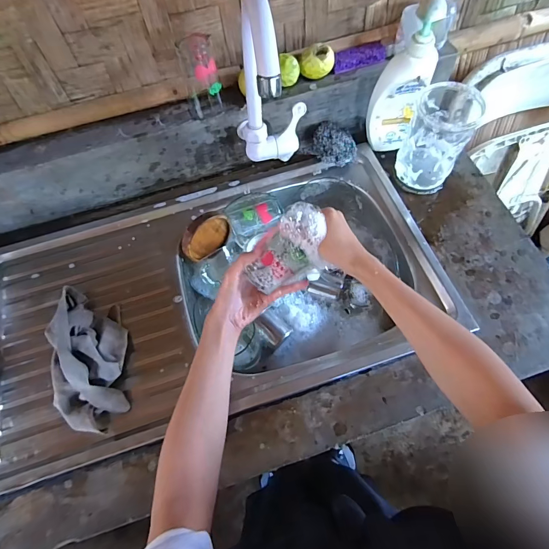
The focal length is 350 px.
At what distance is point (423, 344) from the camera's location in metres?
0.381

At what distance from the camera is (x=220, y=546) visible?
108.9cm

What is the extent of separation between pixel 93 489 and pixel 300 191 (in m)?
0.580

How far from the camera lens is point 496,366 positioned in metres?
0.347

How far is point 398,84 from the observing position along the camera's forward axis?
1.860 feet

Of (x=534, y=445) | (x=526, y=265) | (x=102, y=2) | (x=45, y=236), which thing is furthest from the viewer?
(x=534, y=445)

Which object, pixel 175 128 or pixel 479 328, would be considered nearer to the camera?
pixel 479 328

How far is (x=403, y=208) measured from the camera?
0.620 m

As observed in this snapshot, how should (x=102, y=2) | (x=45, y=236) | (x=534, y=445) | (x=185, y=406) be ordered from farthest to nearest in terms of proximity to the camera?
1. (x=534, y=445)
2. (x=45, y=236)
3. (x=102, y=2)
4. (x=185, y=406)

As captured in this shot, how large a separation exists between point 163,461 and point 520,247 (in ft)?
2.016

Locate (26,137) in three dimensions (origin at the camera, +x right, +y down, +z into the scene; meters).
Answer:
(-0.419, -0.230, 0.589)

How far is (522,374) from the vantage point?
49.7 cm

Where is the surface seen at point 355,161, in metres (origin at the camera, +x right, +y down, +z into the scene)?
(0.157, -0.218, 0.677)

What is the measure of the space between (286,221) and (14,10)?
0.477 meters

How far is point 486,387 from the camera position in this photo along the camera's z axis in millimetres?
341

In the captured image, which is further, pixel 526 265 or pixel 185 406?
pixel 526 265

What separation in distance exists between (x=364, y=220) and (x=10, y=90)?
24.88 inches

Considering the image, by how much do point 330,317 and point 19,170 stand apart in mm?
569

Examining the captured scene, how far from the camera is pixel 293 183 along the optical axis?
2.243 ft

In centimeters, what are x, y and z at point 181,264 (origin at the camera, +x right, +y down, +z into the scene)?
(-16.6, -1.8, 62.1)

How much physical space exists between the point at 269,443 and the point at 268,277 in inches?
9.07

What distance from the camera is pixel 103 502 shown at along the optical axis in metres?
0.459
